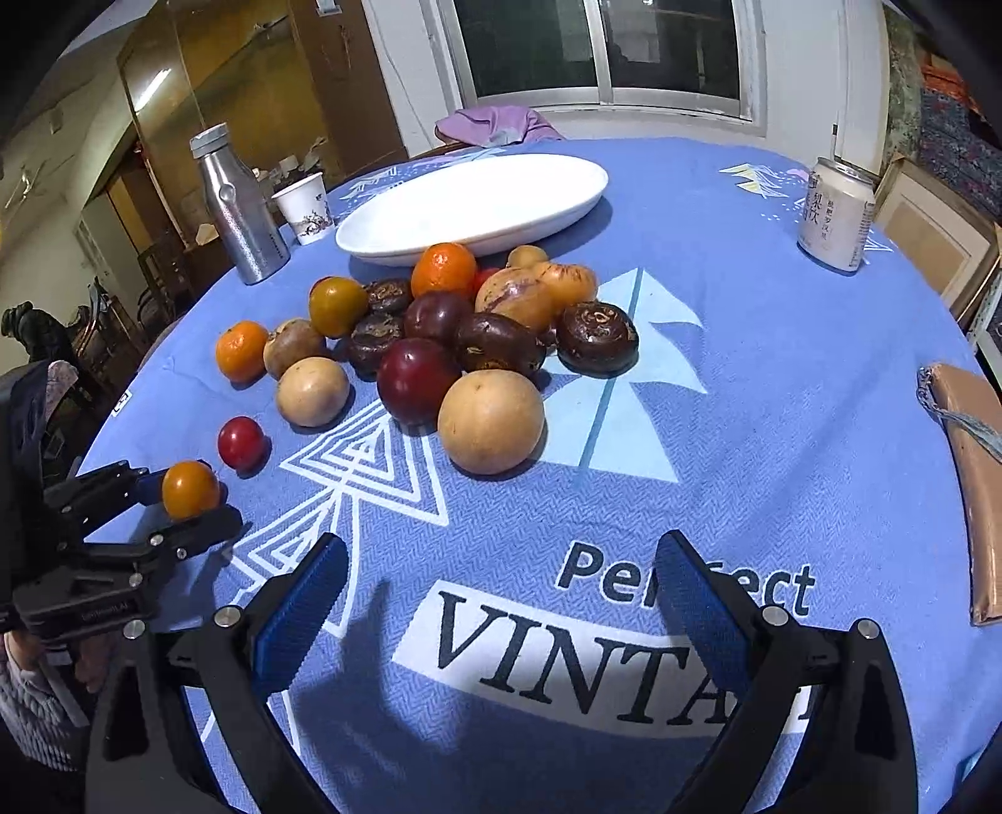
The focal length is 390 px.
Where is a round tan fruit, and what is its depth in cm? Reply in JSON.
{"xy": [492, 419], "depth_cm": 14.5}
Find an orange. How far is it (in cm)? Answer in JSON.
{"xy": [242, 345], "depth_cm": 22.5}
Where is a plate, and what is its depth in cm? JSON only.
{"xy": [492, 205], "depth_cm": 33.8}
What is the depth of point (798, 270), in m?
0.218
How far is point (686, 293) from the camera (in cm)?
21.5
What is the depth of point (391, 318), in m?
0.214
